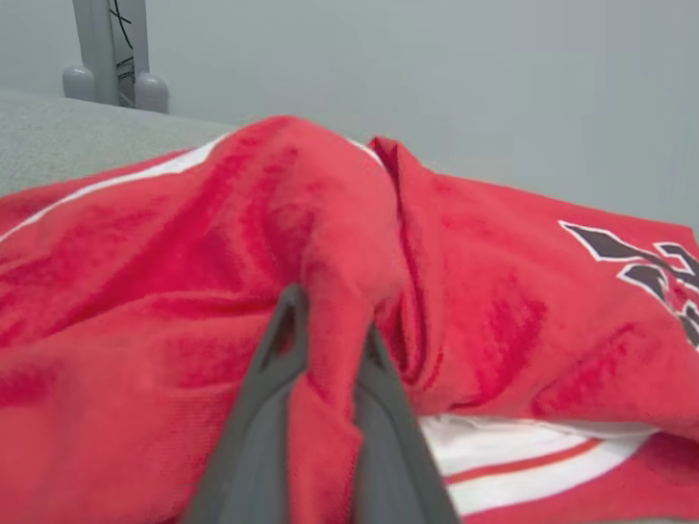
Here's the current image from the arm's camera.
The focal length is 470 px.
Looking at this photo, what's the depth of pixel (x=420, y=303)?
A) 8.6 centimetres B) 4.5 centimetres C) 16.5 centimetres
C
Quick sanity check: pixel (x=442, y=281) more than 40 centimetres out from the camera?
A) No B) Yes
A
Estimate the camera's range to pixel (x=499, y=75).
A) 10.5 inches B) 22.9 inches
B
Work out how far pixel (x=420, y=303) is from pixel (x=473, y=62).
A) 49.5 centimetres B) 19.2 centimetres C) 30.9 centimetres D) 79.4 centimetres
A
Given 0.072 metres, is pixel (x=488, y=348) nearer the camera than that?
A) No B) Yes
A
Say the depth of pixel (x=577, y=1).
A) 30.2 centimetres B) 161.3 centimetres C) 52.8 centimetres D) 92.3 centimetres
C
